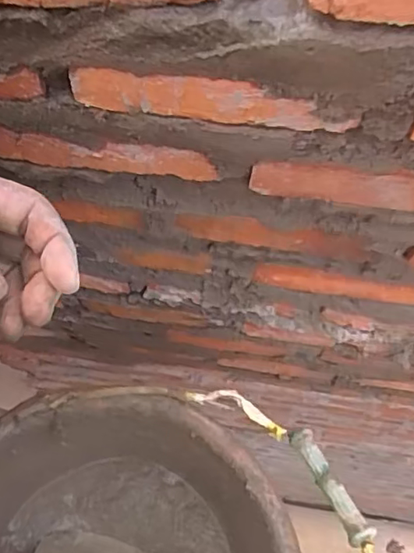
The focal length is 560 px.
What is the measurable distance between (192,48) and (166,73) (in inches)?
0.86

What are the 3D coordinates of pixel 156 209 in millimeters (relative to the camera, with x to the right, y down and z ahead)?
(-37, -49, 409)

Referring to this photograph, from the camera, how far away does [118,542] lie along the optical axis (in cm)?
52.4

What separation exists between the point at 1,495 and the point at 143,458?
13.0 cm

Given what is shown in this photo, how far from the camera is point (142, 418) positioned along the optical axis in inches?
17.84

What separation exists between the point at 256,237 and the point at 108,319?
29.0cm

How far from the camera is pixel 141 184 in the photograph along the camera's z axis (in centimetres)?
38.7

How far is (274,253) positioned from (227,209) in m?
0.073

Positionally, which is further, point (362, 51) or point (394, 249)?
point (394, 249)

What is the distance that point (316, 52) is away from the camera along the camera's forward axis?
25.2cm

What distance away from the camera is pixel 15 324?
273mm

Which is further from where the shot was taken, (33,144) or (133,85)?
(33,144)

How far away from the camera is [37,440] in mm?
482

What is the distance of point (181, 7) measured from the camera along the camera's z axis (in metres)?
0.245

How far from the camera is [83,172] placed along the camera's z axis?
0.371 m

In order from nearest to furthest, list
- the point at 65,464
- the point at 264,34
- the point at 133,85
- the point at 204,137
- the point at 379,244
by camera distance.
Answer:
the point at 264,34
the point at 133,85
the point at 204,137
the point at 379,244
the point at 65,464

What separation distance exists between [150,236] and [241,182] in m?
0.117

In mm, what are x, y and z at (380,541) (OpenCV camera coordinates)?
(165, 254, 594)

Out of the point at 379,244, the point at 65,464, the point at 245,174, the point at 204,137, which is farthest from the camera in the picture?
the point at 65,464

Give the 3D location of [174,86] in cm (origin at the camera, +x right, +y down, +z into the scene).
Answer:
(-1.7, -9.8, 28.3)

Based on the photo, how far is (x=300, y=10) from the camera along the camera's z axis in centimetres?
25.3

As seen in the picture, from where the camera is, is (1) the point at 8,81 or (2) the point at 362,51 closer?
(2) the point at 362,51

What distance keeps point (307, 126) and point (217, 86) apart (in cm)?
5.7
